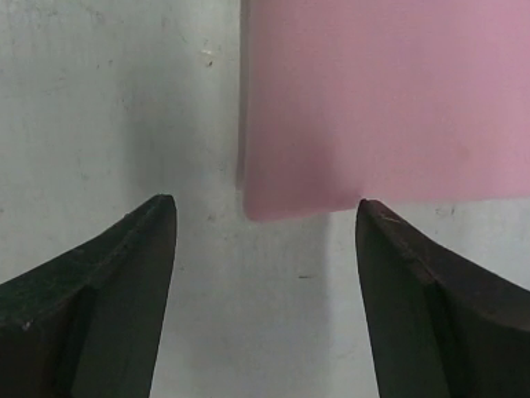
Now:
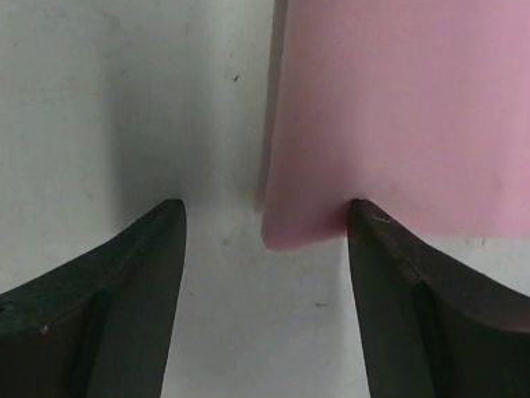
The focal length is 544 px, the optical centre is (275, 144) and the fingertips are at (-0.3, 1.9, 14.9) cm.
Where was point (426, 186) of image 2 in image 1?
[394, 157]
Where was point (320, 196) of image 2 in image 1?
[295, 171]
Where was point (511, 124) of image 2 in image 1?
[468, 95]
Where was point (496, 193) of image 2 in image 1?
[462, 160]
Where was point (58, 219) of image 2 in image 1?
[56, 201]
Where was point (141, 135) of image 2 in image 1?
[127, 120]
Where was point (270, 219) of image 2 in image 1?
[250, 195]
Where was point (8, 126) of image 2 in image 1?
[10, 115]
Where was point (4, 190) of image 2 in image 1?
[8, 175]
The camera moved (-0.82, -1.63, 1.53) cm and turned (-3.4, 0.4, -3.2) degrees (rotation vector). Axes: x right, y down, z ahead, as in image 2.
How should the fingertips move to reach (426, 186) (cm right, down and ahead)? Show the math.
Match in image 1: (394, 157)
Lens distortion: small
Corrected for the turn = (394, 157) rotated by (3.4, -0.4, 3.2) degrees = (390, 131)
Parallax in y = 131 - 186 = -55 px
Pixels from centre = 131 - 144 = -13 px
Depth = (focal length × move down - pixels from centre × move ahead) / parallax = (544 × (-1.63) - (-13) × 1.53) / (-55) = (-886.72 - (-19.89)) / (-55) = -866.83 / (-55) = 15.8 cm
Right of the camera = (x - centre x) × depth / focal length = (426 - 275) × 15.8 / 544 = 4.4 cm
Down from the camera = (y - centre y) × depth / focal length = (186 - 144) × 15.8 / 544 = 1.2 cm
Offset = (right, down, depth) - fingertips = (4.4, 1.2, 15.8) - (-0.3, 1.9, 14.9) = (4.7, -0.7, 0.9) cm
If I closed now, would that point be between the fingertips? maybe
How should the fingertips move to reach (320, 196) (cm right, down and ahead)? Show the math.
Match in image 1: (295, 171)
Lens distortion: small
Corrected for the turn = (295, 171) rotated by (3.4, -0.4, 3.2) degrees = (291, 140)
Parallax in y = 140 - 196 = -56 px
Pixels from centre = 140 - 144 = -4 px
Depth = (focal length × move down - pixels from centre × move ahead) / parallax = (544 × (-1.63) - (-4) × 1.53) / (-56) = (-886.72 - (-6.12)) / (-56) = -880.6 / (-56) = 15.7 cm
Right of the camera = (x - centre x) × depth / focal length = (320 - 275) × 15.7 / 544 = 1.3 cm
Down from the camera = (y - centre y) × depth / focal length = (196 - 144) × 15.7 / 544 = 1.5 cm
Offset = (right, down, depth) - fingertips = (1.3, 1.5, 15.7) - (-0.3, 1.9, 14.9) = (1.6, -0.4, 0.8) cm
If I closed now, would that point be between the fingertips? maybe
